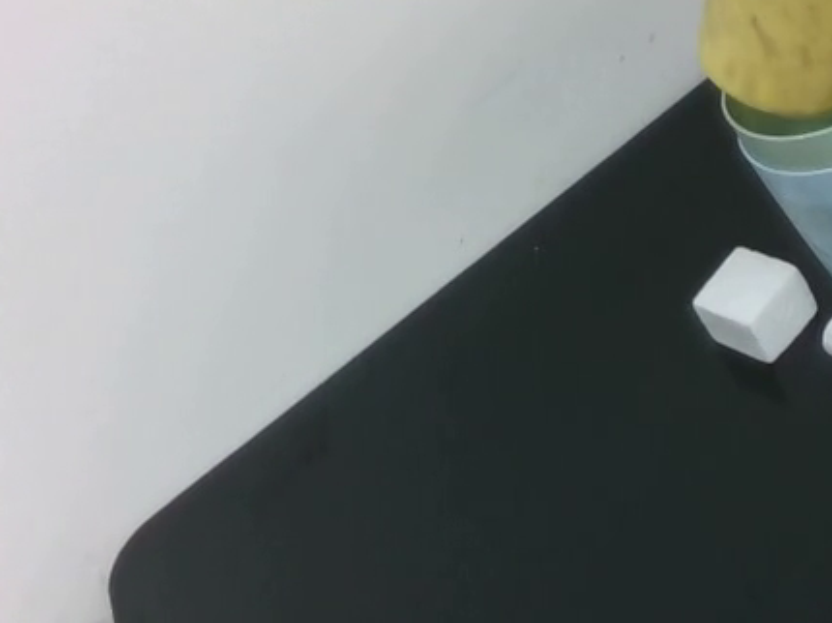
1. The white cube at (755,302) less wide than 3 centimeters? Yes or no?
no
